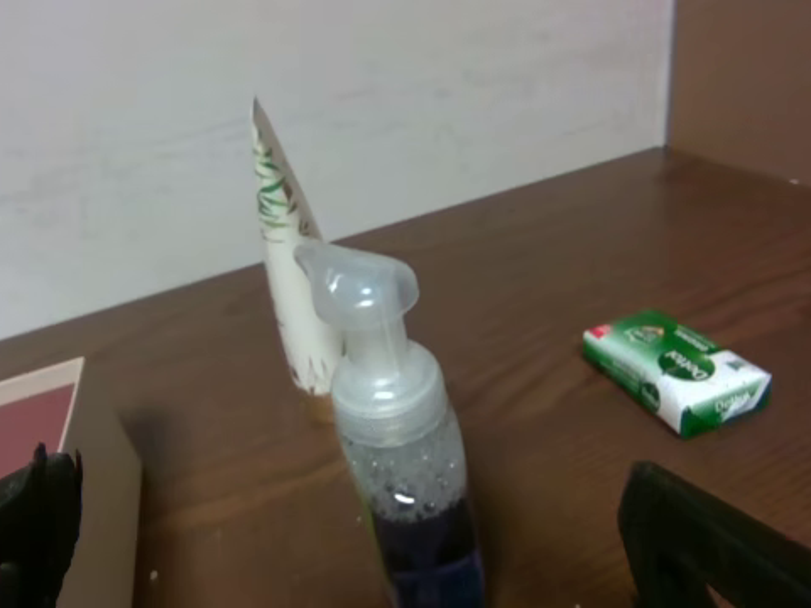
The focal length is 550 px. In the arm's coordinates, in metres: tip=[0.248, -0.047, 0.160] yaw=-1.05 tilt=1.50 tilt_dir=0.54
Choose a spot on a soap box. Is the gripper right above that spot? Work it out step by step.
Soap box: at (688, 379)
Where the gripper would land: below the image
Offset right in the image ≈ 0.153 m
Offset up in the image ≈ 0.178 m
Image right, in the arm's axes = (cos(yaw), sin(yaw)) = (cos(-1.05), sin(-1.05)) = (0.498, -0.867)
Image up, in the arm's axes = (-sin(yaw), cos(yaw)) = (0.867, 0.498)
Move = offset right * image right + offset up * image up = 0.153 * (0.498, -0.867) + 0.178 * (0.867, 0.498) = (0.231, -0.044) m
Target = tip + move = (0.248, -0.047) + (0.231, -0.044) = (0.479, -0.091) m
Distance to move = sqrt(0.231^2 + (-0.044)^2) = 0.235 m
Lined up (within 0.02 m)? 0.235 >= 0.02, so no
